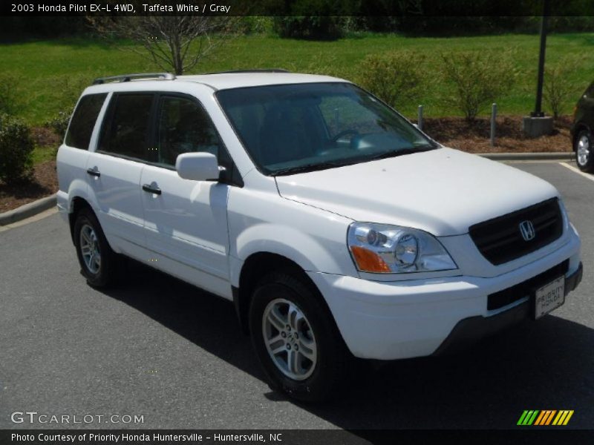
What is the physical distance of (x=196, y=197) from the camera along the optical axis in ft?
14.7

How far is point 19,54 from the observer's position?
41.2 metres

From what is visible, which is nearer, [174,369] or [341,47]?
[174,369]

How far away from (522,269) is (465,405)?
0.87 m

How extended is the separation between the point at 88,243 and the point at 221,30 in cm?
1026

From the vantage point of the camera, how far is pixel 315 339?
372 cm

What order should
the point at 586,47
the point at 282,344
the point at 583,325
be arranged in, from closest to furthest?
the point at 282,344
the point at 583,325
the point at 586,47

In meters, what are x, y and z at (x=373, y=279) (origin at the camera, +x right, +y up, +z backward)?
(0.39, -0.29, -3.42)

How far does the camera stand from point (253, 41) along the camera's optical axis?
4428 cm

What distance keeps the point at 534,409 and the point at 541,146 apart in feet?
33.7

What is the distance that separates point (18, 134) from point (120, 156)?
20.1 feet

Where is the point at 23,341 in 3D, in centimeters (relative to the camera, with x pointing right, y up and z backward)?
(-213, -93, -520)

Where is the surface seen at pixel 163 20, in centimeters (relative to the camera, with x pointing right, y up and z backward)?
(-279, 423, -1398)

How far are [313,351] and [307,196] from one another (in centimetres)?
89

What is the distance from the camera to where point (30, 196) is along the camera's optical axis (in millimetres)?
10570

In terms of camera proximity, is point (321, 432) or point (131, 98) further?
point (131, 98)

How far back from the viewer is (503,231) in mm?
3668

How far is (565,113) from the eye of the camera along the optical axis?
53.5 feet

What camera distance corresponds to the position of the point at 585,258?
20.8 ft

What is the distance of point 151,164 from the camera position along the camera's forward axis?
5.08 meters

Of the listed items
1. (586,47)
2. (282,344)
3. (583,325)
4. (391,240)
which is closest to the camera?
(391,240)

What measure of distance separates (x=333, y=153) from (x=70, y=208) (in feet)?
9.84

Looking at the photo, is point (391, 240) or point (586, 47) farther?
point (586, 47)
